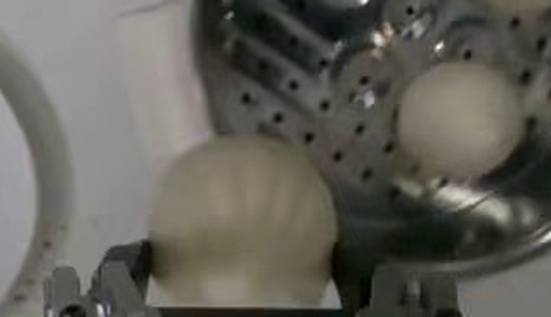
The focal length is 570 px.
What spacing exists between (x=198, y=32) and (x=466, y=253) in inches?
8.28

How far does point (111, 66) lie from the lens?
0.476m

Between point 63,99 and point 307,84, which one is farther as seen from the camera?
point 63,99

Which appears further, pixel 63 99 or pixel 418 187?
pixel 63 99

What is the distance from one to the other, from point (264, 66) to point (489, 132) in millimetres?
140

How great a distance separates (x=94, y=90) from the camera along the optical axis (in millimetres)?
479

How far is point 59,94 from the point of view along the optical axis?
473mm

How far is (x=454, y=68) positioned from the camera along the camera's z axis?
1.212ft

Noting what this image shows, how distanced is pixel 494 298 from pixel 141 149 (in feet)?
1.275

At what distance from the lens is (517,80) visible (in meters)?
0.393

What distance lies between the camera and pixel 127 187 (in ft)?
1.670

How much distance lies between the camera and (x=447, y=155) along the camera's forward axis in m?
0.357

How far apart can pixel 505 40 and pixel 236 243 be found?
252 millimetres

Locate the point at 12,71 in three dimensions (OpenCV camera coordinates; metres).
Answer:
(-0.224, -0.074, 0.459)

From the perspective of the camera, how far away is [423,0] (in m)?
0.365

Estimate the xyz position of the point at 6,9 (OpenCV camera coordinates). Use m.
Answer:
(-0.225, -0.124, 0.444)

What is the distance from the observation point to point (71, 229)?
509 mm

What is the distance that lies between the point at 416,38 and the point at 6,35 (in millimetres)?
327

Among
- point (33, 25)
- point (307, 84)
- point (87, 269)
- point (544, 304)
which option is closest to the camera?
point (307, 84)

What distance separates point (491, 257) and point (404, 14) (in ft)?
0.512

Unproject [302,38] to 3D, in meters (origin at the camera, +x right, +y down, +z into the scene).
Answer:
(0.016, -0.075, 0.354)

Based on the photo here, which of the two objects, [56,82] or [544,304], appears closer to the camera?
[56,82]

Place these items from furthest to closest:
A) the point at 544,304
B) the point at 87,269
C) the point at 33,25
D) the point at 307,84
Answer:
the point at 544,304
the point at 87,269
the point at 33,25
the point at 307,84
